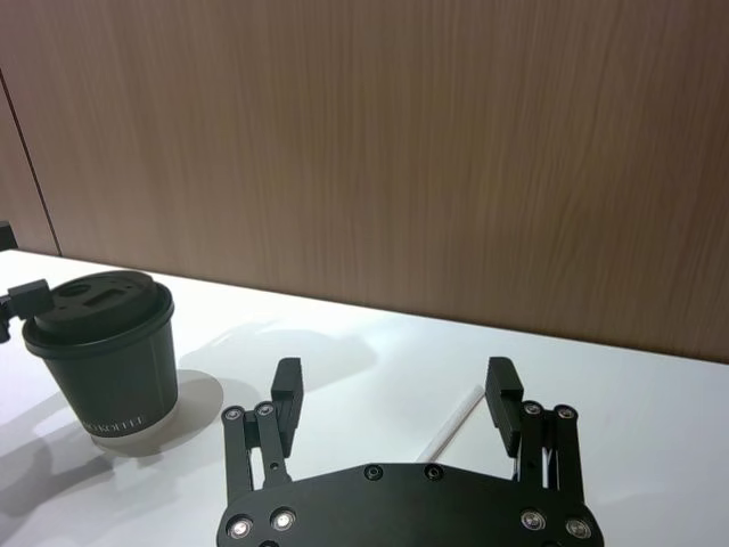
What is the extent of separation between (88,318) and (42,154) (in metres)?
0.414

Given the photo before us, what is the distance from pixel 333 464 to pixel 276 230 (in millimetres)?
267

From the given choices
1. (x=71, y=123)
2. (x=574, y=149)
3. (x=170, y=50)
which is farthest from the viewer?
(x=71, y=123)

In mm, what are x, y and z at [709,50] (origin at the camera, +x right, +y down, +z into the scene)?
(231, -151, 300)

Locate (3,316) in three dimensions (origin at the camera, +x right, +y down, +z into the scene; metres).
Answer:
(-0.196, 0.023, 0.239)

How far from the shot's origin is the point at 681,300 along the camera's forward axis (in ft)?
1.245

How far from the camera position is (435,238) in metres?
0.430

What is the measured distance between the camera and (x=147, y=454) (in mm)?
309

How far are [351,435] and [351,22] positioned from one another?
329mm

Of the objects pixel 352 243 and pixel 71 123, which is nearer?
pixel 352 243

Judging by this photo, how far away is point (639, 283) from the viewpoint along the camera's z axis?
1.263 ft

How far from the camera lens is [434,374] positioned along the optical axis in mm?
383

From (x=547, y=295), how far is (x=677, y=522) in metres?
0.201

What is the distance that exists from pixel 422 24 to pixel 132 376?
334 millimetres

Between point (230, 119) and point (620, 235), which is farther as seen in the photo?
point (230, 119)

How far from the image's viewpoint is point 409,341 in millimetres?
427

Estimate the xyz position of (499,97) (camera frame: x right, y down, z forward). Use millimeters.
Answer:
(106, -141, 357)

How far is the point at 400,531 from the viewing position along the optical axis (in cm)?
9.9

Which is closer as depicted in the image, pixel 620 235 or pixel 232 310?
pixel 620 235

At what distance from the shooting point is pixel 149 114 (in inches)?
18.68

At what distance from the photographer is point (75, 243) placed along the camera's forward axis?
1.982ft

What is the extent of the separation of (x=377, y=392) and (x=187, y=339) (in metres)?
0.203

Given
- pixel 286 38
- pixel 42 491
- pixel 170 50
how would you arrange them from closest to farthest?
pixel 42 491, pixel 286 38, pixel 170 50
